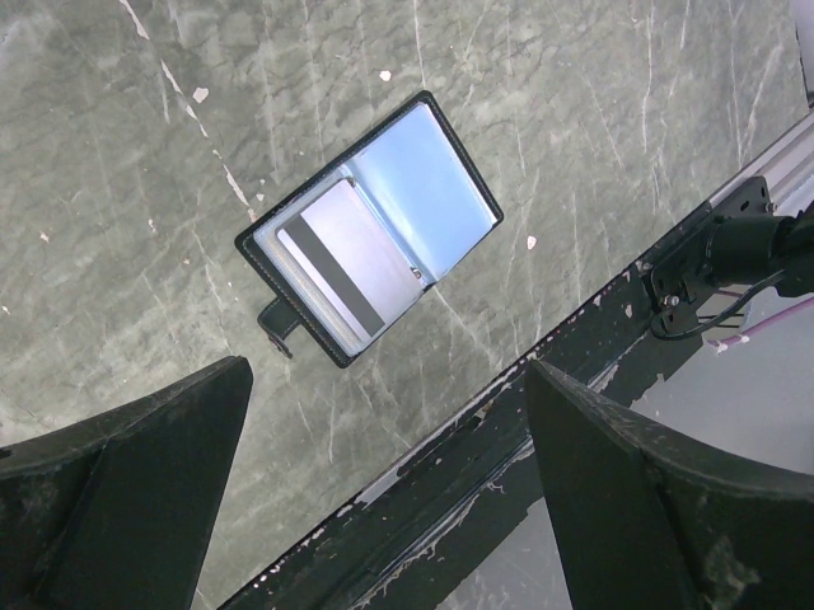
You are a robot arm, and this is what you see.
The small strap, left of the hand or right of it?
Answer:
Left
In the direction the fingers point, how far is the small strap ahead of the jaws?
Answer:
102 mm
